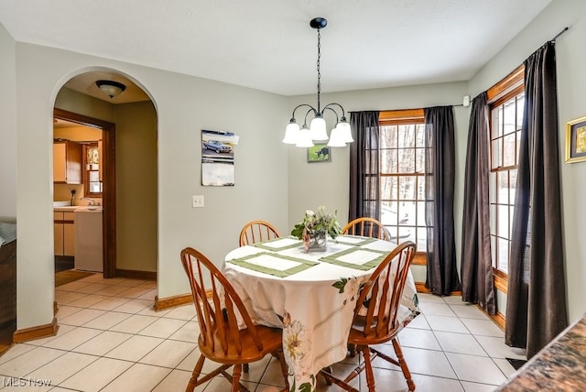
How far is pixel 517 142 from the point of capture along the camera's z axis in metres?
2.47

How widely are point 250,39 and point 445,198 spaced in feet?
8.69

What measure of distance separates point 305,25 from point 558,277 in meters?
2.44

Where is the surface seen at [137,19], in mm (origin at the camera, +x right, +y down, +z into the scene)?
(-1152, -1308, 2088)

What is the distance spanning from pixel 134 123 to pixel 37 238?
6.67 ft

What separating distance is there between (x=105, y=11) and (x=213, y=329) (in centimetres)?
227

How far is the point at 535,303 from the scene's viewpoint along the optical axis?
192 centimetres

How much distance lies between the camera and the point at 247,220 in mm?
3480

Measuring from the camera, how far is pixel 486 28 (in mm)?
2189

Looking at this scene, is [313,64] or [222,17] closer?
[222,17]

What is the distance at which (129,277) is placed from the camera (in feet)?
13.0

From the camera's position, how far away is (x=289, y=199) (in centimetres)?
380

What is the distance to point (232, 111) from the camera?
3.35m

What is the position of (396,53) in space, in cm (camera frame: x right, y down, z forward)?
(96, -132, 260)

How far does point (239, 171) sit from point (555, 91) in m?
2.87

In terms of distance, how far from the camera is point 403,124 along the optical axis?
11.4 ft

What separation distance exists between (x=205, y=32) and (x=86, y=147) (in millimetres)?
4478

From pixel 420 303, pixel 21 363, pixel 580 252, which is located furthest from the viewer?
pixel 420 303

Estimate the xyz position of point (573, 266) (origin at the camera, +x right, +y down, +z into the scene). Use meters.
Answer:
(1.75, 0.44, 1.76)

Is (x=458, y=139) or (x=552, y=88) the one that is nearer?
(x=552, y=88)

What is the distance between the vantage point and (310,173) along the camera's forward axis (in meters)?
3.71

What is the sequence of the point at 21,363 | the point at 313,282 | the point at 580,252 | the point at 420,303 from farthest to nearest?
1. the point at 420,303
2. the point at 21,363
3. the point at 580,252
4. the point at 313,282
